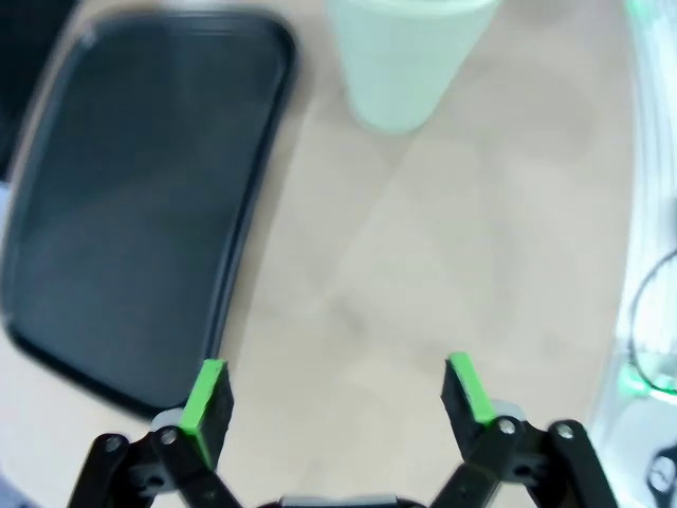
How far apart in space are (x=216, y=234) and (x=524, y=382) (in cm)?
25.6

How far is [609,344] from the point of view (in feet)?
0.822

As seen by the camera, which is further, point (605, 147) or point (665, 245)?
point (665, 245)

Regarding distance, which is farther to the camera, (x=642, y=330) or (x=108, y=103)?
(x=642, y=330)

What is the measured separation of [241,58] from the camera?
0.279 m

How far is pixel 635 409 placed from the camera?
0.344 metres

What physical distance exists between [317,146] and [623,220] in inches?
10.14

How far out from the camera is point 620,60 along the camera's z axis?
0.845 feet

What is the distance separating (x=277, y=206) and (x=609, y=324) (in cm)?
27.9

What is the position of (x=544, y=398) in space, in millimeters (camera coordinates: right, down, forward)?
(160, 107, 253)

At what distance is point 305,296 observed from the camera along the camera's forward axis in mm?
271

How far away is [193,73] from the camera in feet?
0.925

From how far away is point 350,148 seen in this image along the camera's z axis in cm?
27.3

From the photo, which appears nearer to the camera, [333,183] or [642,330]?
[333,183]

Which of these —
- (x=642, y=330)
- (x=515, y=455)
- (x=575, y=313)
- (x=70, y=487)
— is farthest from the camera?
(x=642, y=330)

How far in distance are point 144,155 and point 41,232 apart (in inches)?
5.38

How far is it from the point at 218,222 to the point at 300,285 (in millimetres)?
77

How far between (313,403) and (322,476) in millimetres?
62

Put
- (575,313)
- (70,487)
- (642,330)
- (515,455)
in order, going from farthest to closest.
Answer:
(642,330)
(70,487)
(575,313)
(515,455)

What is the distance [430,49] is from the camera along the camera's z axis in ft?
0.464

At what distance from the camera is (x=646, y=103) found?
1.268ft

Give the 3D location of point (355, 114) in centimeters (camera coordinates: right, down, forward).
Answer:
(1.4, -10.9, 27.4)

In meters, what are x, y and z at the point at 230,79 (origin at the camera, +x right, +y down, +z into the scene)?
(-0.087, -0.146, 0.279)
